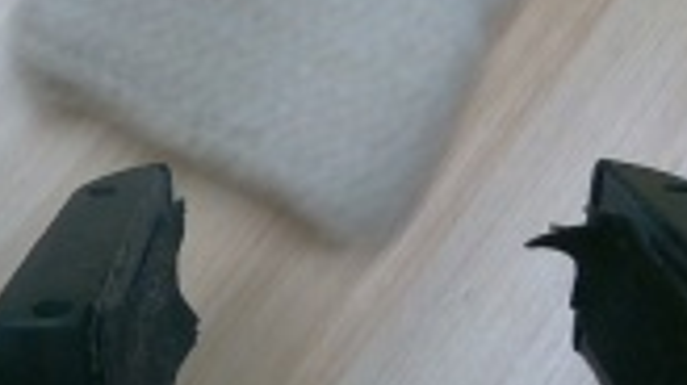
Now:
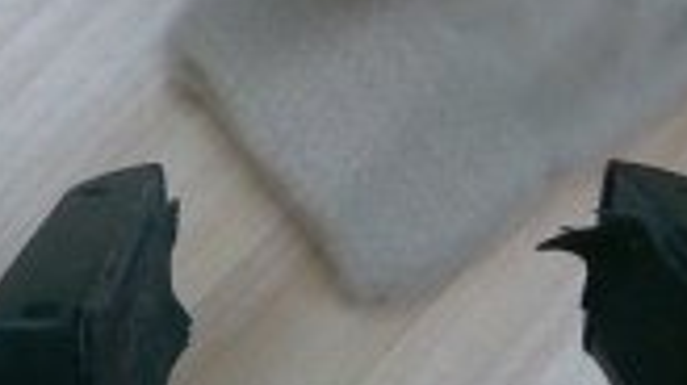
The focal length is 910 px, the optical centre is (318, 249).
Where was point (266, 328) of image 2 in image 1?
hidden
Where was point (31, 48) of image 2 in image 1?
out of view
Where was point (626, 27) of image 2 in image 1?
out of view
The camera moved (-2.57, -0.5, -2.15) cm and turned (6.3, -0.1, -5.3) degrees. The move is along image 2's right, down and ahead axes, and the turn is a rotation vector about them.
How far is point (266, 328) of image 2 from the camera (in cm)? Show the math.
In image 1: hidden, so can't triangulate
Depth ~ 18.5 cm
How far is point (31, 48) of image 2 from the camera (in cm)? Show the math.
In image 1: out of view, so can't triangulate
Depth ~ 19.3 cm
